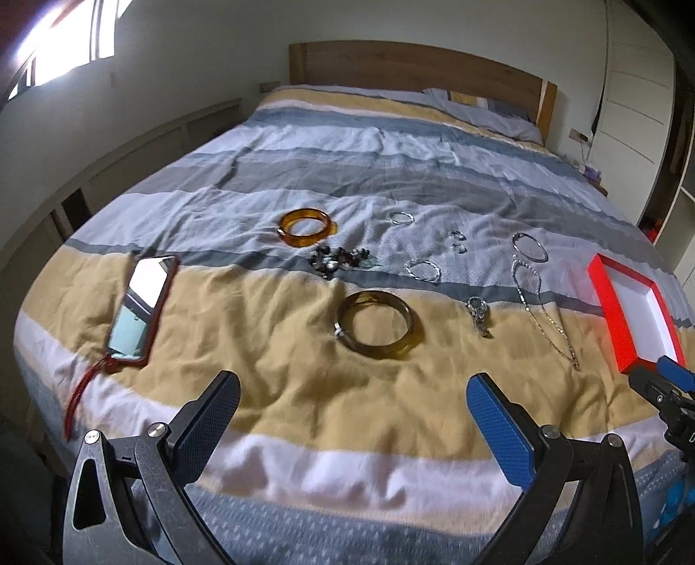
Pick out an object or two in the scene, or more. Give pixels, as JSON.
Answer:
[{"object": "bright window", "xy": [56, 44]}]

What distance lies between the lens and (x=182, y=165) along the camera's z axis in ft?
1.85

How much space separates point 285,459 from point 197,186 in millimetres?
521

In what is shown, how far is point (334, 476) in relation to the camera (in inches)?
6.05

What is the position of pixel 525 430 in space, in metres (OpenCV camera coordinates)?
(0.054, 0.042, 0.063)

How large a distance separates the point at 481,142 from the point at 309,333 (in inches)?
42.51

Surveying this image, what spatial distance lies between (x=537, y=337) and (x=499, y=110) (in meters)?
1.70

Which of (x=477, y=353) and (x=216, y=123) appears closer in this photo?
(x=477, y=353)

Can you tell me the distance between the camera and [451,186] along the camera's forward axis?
18.87 inches

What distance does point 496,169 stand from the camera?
62.0 centimetres

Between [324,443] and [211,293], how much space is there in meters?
0.19

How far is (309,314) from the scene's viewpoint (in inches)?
9.72

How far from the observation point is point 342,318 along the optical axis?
9.74 inches

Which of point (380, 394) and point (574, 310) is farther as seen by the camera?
point (574, 310)

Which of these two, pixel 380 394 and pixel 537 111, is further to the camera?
pixel 537 111

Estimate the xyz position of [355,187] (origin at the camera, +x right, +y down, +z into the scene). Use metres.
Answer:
(0.004, -0.191, 0.443)

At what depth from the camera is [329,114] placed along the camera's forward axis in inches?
38.43

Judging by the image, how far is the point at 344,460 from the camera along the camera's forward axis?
0.16 metres
